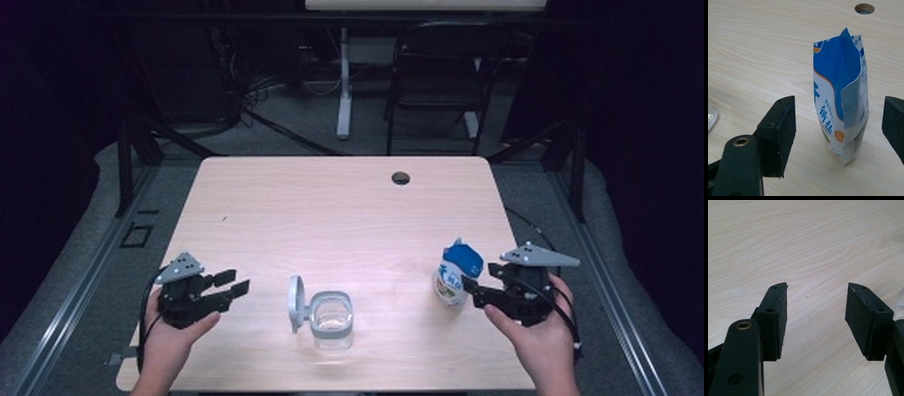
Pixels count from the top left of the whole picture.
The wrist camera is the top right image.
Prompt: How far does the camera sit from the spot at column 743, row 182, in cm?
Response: Maybe 5.1 centimeters.

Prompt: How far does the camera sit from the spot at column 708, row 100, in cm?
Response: 33.5 centimeters or so.

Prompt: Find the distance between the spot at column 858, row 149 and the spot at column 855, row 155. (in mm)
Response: Estimated: 13 millimeters.

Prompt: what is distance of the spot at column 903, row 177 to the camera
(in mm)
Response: The camera is 225 millimeters from the spot at column 903, row 177.

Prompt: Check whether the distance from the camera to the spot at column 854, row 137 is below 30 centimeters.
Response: yes

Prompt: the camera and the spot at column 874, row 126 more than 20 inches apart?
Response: no

